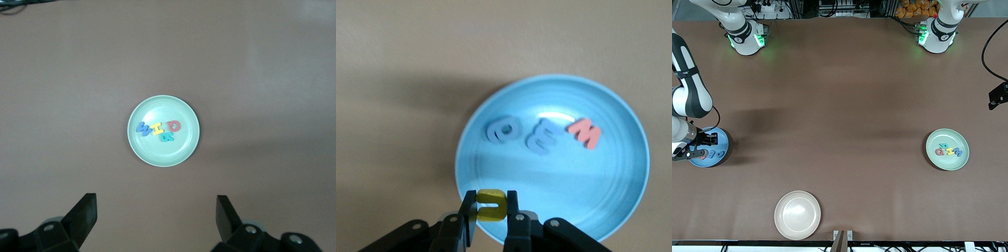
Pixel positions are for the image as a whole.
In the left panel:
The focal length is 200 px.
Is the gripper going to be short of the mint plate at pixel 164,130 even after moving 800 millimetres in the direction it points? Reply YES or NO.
NO.
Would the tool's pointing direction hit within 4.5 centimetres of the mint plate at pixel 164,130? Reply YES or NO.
YES.
